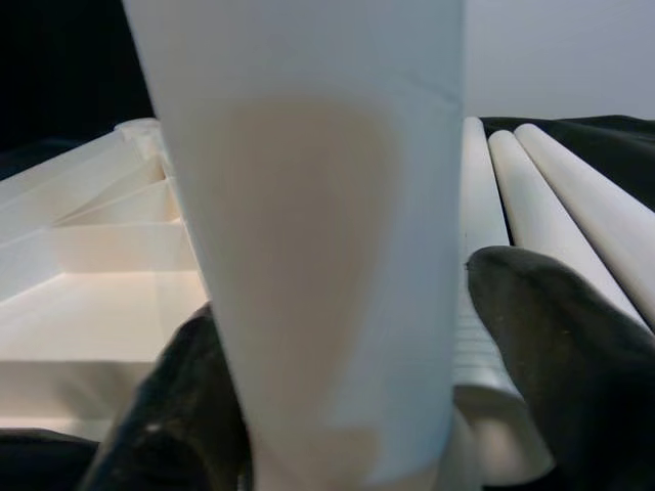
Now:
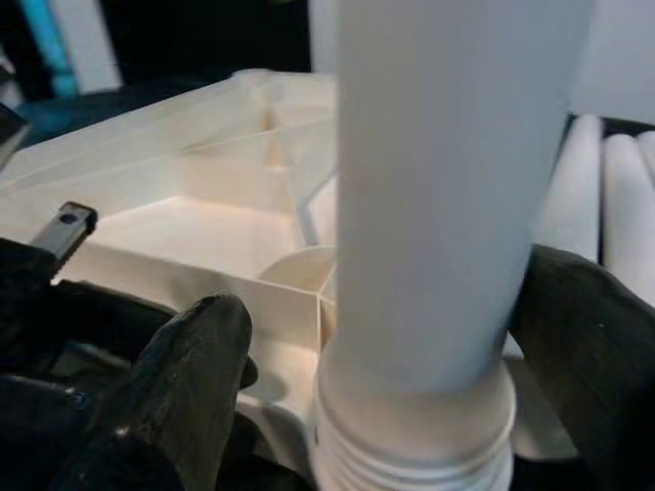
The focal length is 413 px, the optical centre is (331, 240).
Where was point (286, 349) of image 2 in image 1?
hidden
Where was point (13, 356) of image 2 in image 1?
out of view
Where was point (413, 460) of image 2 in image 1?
out of view
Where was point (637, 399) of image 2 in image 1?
on the gripper
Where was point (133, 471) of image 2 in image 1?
on the gripper
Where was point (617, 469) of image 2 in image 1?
on the gripper
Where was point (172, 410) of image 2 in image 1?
on the gripper
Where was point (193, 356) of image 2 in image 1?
on the gripper
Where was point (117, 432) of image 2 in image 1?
on the gripper
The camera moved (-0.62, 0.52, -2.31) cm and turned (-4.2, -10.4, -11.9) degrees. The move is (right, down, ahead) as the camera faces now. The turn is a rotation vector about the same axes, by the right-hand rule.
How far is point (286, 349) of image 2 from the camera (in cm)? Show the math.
Same point in image 1: hidden, so can't triangulate
Depth by eye ≈ 16.8 cm
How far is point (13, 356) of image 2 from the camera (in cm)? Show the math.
Same point in image 1: out of view, so can't triangulate
Depth by eye ≈ 12.4 cm
